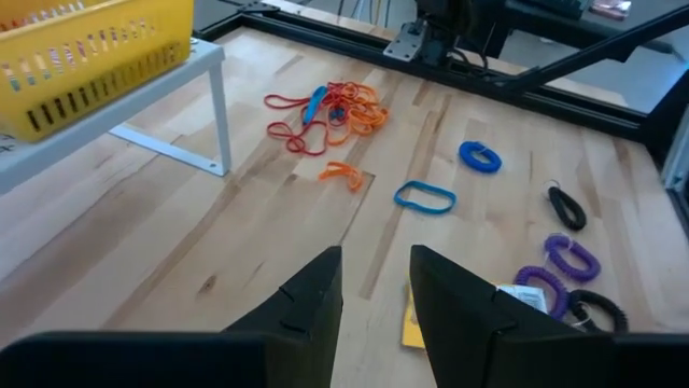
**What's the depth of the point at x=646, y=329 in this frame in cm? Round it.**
31 cm

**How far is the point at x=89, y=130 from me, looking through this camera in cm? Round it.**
20 cm

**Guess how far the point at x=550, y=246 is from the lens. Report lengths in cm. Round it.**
36 cm

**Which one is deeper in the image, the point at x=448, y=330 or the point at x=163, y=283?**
The point at x=163, y=283

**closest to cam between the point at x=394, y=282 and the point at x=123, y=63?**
The point at x=123, y=63

